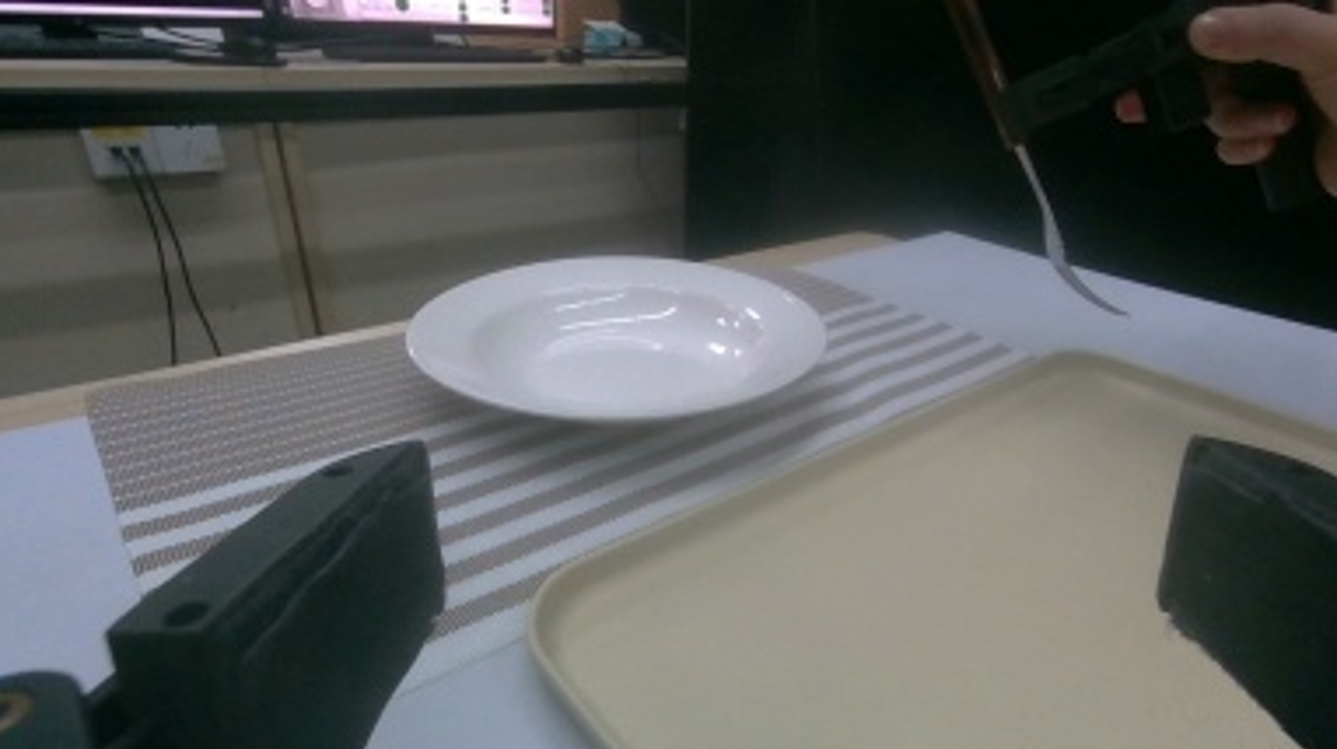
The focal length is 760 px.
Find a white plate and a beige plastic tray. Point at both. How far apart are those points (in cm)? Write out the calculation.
White plate: at (593, 337), depth ≈ 44.5 cm
Beige plastic tray: at (873, 656), depth ≈ 24.2 cm
Offset across the image ≈ 17.5 cm
Depth offset = 44.5 - 24.2 = 20.3 cm
Distance = sqrt(offset across the image^2 + depth offset^2) = sqrt(17.5^2 + 20.3^2) = 26.8 cm
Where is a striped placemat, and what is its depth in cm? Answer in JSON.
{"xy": [547, 484], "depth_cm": 32.5}
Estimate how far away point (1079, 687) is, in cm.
23.4
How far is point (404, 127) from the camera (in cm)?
143.4
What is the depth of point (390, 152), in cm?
142.9
